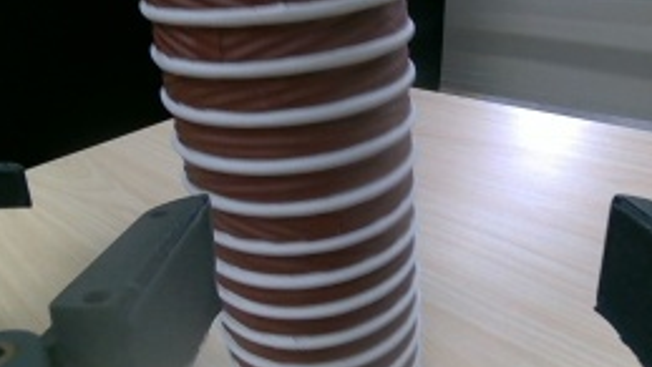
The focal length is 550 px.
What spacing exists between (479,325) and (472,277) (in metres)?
0.04

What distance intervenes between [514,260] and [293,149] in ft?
0.68

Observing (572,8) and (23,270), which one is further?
(572,8)

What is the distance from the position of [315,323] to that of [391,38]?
100 millimetres

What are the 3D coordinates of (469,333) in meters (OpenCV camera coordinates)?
(0.073, 0.076, 0.271)

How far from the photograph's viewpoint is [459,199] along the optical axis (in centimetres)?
39.5

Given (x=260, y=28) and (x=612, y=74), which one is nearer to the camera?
(x=260, y=28)

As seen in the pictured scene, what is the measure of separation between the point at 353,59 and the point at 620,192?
305 millimetres

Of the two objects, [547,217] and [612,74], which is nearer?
[547,217]

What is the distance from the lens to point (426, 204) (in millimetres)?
393

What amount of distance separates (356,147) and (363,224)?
28 mm

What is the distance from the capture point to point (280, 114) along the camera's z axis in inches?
6.26

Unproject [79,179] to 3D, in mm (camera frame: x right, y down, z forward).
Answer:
(-219, -3, 499)

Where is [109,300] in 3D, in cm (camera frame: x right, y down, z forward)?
(-2.5, 1.4, 6.5)

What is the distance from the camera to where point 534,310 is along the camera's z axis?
281 mm

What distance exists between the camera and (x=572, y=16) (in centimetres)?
153.5

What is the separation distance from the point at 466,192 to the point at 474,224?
4.7cm

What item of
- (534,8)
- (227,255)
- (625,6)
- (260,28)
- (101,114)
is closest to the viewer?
(260,28)

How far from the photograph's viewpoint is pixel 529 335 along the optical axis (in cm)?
26.5

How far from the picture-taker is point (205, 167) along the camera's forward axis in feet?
0.58

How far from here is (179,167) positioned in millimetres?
507

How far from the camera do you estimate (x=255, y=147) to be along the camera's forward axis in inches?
6.51

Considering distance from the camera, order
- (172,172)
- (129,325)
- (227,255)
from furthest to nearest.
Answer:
(172,172)
(227,255)
(129,325)
